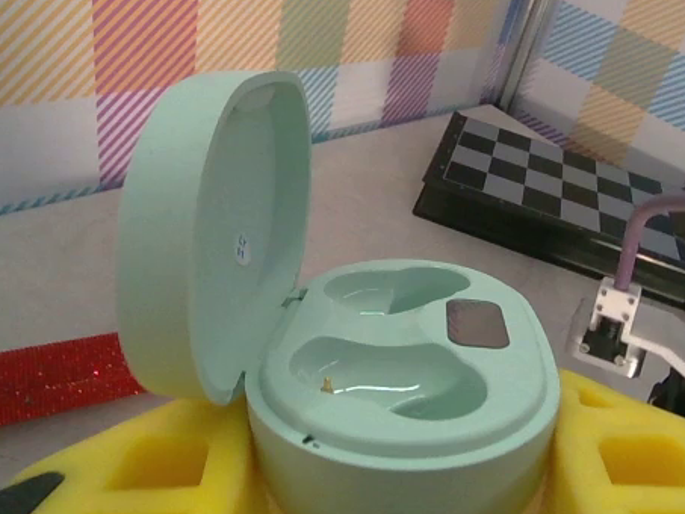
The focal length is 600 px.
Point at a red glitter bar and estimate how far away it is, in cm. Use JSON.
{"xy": [30, 378], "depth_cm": 31.2}
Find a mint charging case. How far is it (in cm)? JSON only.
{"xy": [401, 387], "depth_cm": 7.4}
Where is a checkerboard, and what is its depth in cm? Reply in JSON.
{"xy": [560, 200], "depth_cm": 60.5}
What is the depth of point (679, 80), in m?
0.761
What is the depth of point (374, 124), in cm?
76.6
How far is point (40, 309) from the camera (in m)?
0.396
